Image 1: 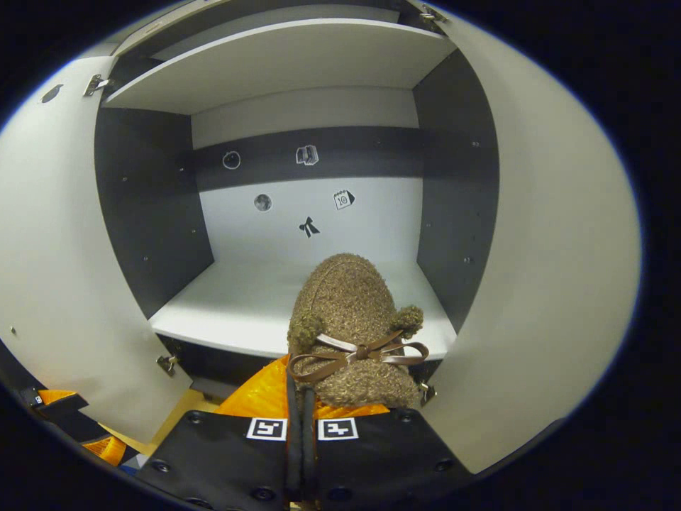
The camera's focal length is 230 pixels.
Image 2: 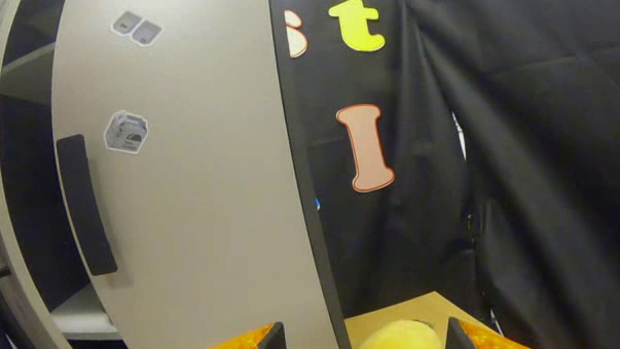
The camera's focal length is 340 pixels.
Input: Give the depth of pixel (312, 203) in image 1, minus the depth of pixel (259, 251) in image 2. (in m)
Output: 0.127 m
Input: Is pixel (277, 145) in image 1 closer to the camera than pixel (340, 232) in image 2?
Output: yep
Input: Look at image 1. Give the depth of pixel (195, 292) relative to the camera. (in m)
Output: 0.377 m
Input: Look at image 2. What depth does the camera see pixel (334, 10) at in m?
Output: 1.088 m
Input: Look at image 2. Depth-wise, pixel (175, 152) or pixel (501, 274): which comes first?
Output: pixel (175, 152)
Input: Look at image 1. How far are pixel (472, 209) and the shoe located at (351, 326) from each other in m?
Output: 0.221 m
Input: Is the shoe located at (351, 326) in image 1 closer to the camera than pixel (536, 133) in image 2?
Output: yep
